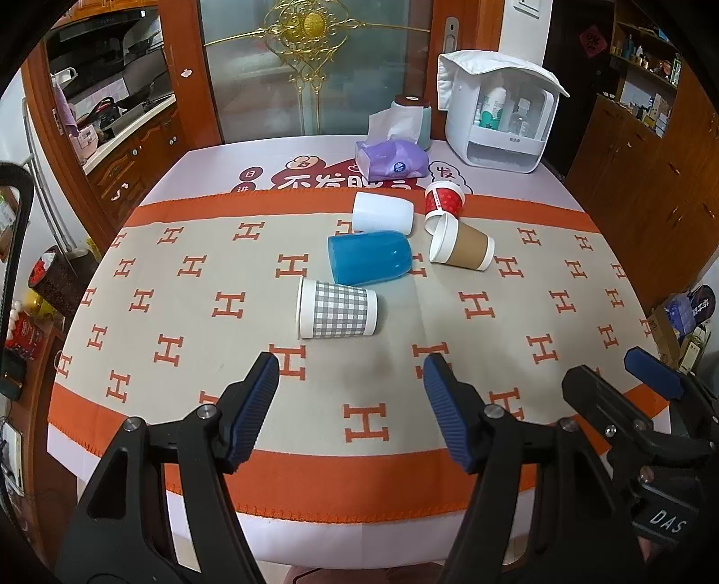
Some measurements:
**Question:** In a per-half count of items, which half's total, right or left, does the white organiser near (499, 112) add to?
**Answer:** Right.

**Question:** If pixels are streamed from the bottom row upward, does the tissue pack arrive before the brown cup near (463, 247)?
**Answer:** No.

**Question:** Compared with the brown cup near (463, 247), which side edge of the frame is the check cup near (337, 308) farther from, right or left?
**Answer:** Right.

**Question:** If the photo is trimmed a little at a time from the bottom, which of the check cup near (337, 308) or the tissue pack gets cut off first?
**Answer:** The check cup.

